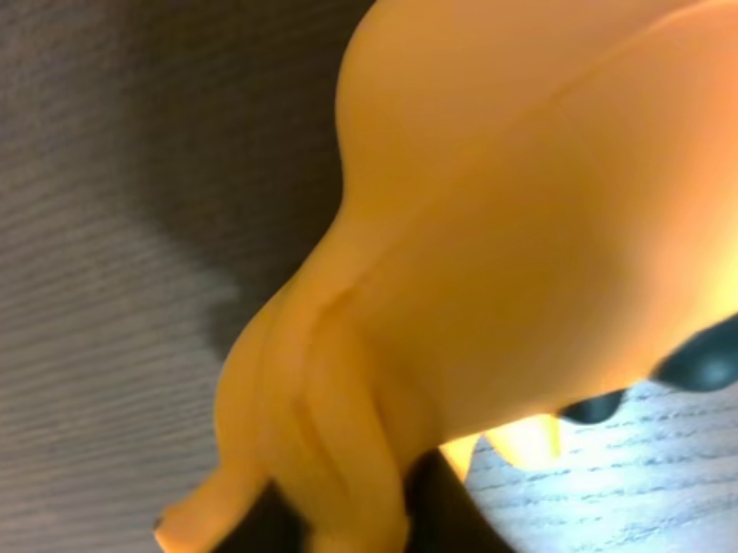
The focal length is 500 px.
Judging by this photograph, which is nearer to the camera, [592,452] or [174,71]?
[174,71]

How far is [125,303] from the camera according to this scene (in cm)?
12.9

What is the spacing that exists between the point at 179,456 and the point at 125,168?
0.283ft

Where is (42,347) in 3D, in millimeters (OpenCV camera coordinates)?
(-90, 20, 135)

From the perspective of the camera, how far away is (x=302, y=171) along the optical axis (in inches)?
4.49

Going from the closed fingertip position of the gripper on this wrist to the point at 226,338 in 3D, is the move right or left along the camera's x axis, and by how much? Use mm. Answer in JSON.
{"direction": "left", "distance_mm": 35}

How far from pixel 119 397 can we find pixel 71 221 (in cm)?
5.2

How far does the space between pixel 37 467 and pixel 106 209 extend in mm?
91

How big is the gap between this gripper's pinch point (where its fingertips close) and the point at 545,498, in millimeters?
84

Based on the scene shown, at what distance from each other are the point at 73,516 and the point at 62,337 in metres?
0.07

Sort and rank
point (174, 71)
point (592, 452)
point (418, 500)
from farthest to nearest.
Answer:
point (592, 452) > point (174, 71) > point (418, 500)

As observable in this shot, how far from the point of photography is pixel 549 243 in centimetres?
7.9

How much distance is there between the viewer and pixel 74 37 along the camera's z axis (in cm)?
10.4

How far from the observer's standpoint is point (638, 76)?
0.07 meters

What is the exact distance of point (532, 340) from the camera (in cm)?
8.3

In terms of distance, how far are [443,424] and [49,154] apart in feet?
0.35

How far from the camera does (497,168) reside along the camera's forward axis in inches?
3.11

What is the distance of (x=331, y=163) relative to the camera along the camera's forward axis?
113 millimetres

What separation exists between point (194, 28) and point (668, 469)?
167mm

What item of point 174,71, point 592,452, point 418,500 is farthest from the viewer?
point 592,452

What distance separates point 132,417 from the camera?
14.3cm

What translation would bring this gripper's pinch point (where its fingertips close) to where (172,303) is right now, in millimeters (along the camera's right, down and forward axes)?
(-48, -27, 33)

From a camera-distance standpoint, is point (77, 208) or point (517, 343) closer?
point (517, 343)

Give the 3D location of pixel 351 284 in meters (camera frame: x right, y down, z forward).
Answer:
(-0.003, 0.001, 0.083)

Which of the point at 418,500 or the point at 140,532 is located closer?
the point at 418,500

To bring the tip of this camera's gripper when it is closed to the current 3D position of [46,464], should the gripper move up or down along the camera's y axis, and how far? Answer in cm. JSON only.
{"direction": "down", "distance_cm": 2.5}

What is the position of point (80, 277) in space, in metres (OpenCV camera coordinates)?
(-0.074, 0.000, 0.126)
